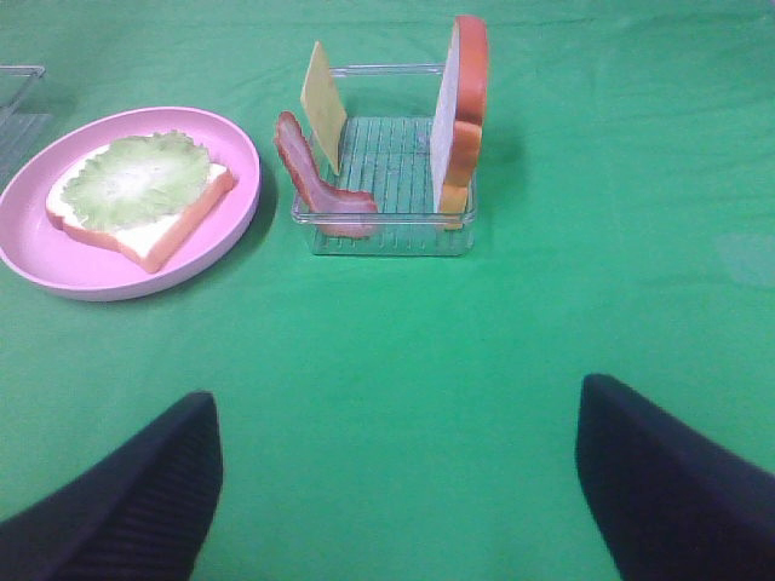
[request] is the gripper left of the bacon strip at (323, 199)?
[reply] No
[request] To come in line with the gripper, should the plate at (70, 269) be moved right or left in this photo?
[reply] Right
